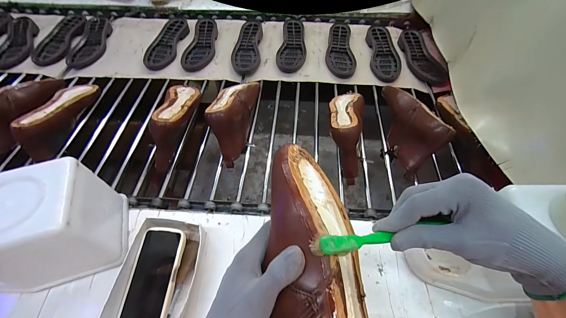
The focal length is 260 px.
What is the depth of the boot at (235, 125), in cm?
65.4
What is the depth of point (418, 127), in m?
0.592
